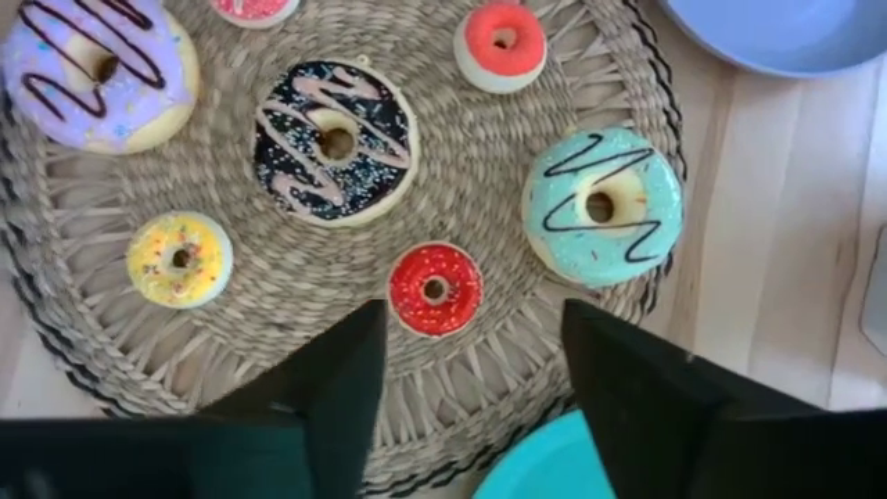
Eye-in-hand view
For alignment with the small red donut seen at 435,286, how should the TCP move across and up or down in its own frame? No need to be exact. left: 1 cm; down: 5 cm
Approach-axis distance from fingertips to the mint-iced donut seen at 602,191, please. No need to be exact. 14 cm
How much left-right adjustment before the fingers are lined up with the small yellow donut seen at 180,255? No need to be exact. left: 14 cm
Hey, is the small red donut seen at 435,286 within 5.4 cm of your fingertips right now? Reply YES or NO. NO
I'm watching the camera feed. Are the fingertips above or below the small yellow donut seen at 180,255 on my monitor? below
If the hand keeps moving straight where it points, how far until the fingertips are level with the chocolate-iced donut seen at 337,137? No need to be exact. 14 cm
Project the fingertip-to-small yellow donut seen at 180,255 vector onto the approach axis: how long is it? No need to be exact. 12 cm
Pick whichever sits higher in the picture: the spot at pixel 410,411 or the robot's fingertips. the robot's fingertips
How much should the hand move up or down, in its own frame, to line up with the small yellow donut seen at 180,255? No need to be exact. down: 3 cm
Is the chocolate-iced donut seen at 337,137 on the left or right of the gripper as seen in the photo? left
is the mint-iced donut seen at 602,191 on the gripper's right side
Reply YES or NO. YES
